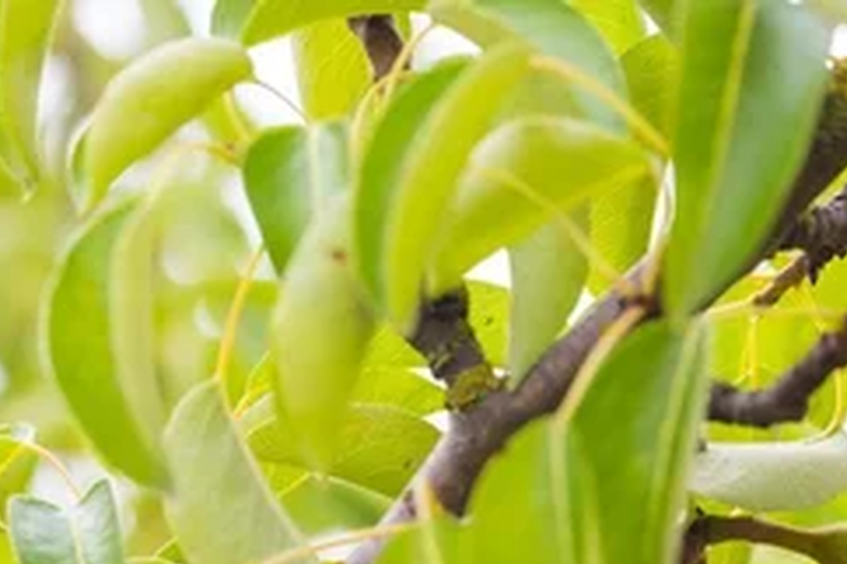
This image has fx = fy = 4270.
Which would the camera see as farther away: point 663,464 or point 379,439? -> point 379,439
Estimate the distance between the camera and the pear stem at pixel 754,534. [inches] -> 31.2in
distance camera point 771,485
[inches] -> 30.0in
How far away does point 110,306 sit from the point where this was shot (inches)? -> 27.4in
Next, the distance between the pear stem at pixel 754,534 and point 771,485. [inches] -> 1.2in
